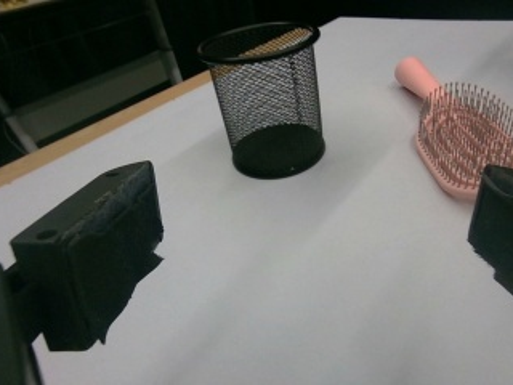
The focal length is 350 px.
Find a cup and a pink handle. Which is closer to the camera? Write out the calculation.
Cup: at (260, 56), depth ≈ 22.0 cm
Pink handle: at (416, 77), depth ≈ 34.6 cm
Compare the depths: 22.0 < 34.6
Closer: cup
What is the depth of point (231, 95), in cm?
24.7
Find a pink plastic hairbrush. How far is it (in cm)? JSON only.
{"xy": [475, 135], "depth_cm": 27.2}
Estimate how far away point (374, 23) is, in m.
0.60
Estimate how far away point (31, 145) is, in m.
1.38
